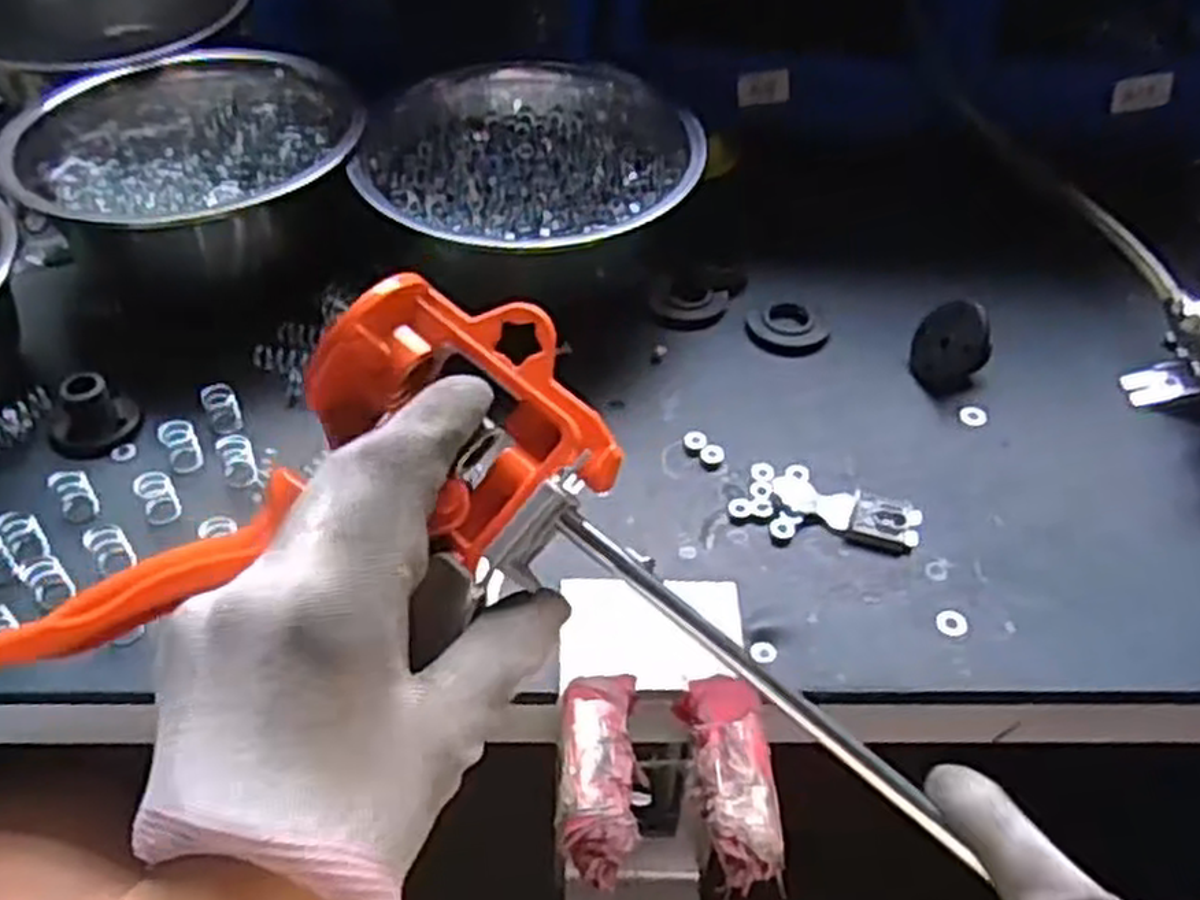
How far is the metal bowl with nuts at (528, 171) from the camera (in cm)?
54.2
